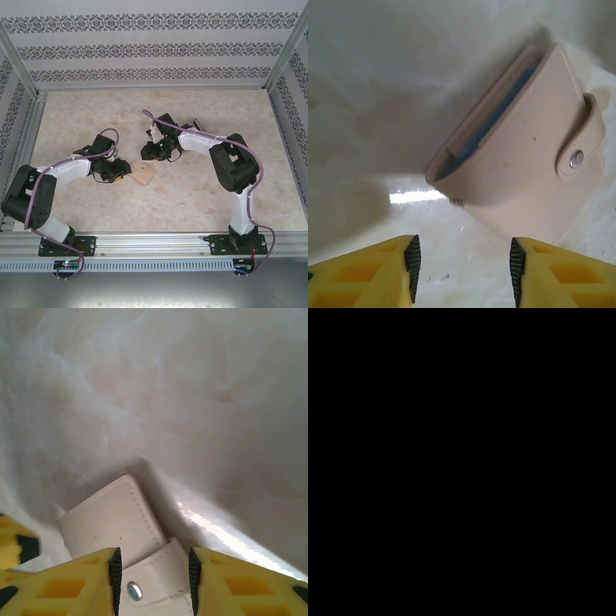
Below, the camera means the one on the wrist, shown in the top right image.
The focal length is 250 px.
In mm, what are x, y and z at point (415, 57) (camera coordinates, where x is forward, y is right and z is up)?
(85, -16, 32)

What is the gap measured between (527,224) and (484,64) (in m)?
0.096

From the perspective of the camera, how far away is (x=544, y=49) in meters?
0.114

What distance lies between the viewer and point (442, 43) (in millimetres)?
89

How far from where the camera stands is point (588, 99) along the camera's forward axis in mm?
126

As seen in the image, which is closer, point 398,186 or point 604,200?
point 398,186

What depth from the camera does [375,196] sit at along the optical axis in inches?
3.78

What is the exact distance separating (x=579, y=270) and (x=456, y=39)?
0.085m

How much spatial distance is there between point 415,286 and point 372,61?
76 millimetres

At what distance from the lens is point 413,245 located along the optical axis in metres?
0.084

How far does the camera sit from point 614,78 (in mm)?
153

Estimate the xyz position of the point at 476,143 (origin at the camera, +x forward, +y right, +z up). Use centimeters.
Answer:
(10.0, 0.6, 0.4)

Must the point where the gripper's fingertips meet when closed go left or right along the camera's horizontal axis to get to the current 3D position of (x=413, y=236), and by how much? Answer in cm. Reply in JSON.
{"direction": "left", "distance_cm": 1.8}

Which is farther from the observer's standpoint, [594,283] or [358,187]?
[358,187]

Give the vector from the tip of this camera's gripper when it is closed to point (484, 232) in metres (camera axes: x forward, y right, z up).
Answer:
(0.045, 0.011, -0.008)

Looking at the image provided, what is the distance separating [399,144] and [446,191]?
1.00 inches

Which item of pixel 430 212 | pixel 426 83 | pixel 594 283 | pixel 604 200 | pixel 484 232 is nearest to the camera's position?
pixel 594 283

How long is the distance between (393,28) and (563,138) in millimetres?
86

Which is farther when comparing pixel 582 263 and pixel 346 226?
pixel 346 226

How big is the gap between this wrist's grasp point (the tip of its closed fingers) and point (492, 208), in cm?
2.5

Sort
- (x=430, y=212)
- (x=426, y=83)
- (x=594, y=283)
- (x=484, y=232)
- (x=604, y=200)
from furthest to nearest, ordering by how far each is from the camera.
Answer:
(x=604, y=200) > (x=484, y=232) > (x=430, y=212) > (x=426, y=83) > (x=594, y=283)

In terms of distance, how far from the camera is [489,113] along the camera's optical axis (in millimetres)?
108

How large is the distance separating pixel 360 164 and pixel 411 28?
0.160ft

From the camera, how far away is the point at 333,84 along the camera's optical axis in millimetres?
75

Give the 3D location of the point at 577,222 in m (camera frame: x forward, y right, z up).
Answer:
(0.193, 0.089, -0.053)

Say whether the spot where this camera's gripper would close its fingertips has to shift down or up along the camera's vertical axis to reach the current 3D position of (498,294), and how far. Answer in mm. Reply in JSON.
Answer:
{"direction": "down", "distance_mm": 60}

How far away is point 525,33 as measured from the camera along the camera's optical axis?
10.6cm
